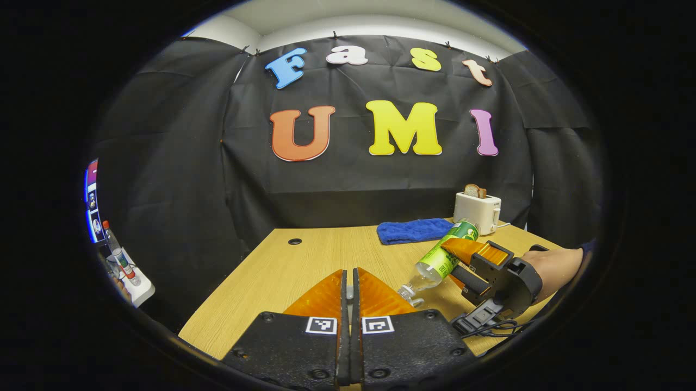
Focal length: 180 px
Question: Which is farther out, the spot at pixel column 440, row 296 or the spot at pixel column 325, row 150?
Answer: The more distant is the spot at pixel column 325, row 150.

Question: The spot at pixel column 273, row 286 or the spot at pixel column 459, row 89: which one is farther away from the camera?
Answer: The spot at pixel column 459, row 89 lies farther out.

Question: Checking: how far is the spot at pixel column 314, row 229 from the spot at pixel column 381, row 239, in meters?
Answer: They're about 0.303m apart.

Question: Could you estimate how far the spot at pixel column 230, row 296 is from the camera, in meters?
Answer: The spot at pixel column 230, row 296 sits about 0.266m away.

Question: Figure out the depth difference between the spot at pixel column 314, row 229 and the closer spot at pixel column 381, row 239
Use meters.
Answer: Close to 0.157m.

